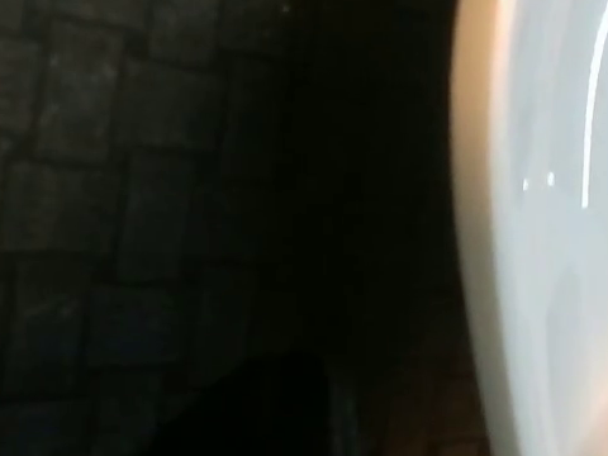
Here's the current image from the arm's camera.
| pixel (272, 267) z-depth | 10.9 centimetres |
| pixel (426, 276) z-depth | 12.5 centimetres |
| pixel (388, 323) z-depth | 12.2 centimetres |
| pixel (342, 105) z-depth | 11.1 centimetres |
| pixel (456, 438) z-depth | 13.4 centimetres |
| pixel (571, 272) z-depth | 13.0 centimetres |
